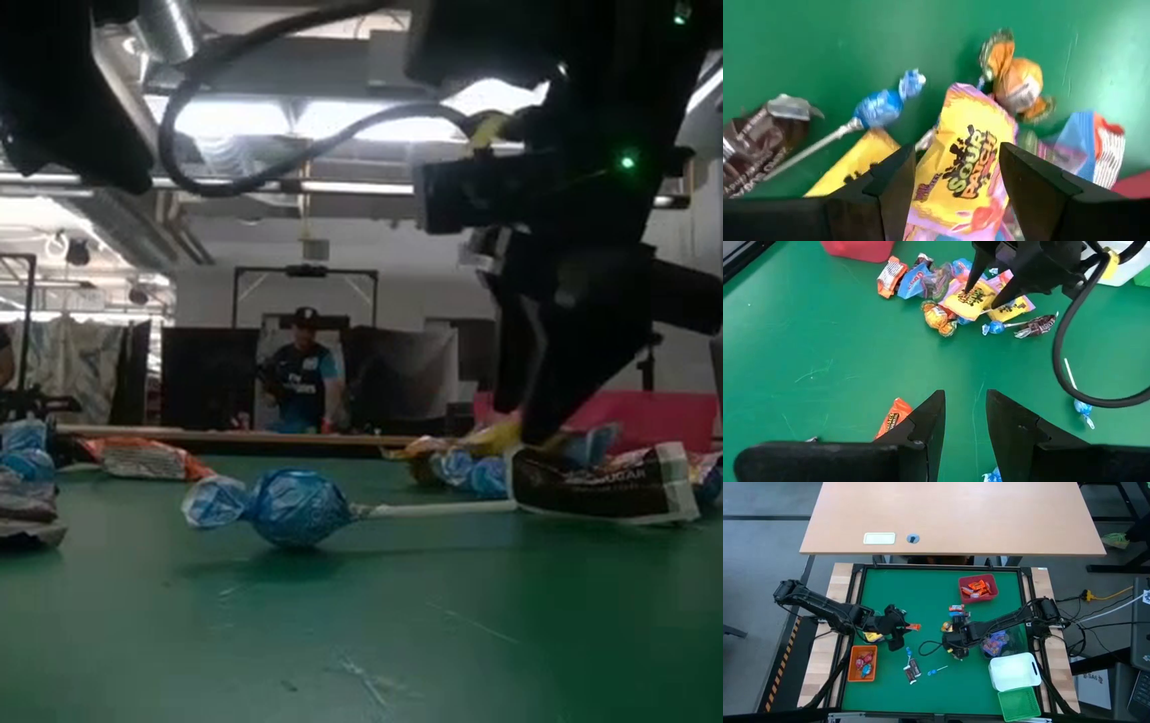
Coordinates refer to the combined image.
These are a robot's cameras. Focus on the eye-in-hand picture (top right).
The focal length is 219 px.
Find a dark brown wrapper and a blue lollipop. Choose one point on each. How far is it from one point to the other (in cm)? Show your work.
Dark brown wrapper: at (757, 136), depth: about 9.1 cm
Blue lollipop: at (878, 107), depth: about 11.0 cm
Gap across the image: about 4.8 cm
Depth gap = 11.0 - 9.1 = 1.9 cm
Distance = sqrt(gap across the image^2 + depth gap^2) = sqrt(4.8^2 + 1.9^2) = 5.2 cm
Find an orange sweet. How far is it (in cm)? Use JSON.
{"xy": [1017, 79], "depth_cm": 13.1}
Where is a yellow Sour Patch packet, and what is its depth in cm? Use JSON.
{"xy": [969, 155], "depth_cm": 11.5}
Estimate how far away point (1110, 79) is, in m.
0.196
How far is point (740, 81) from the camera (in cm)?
10.2
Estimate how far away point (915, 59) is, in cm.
13.0
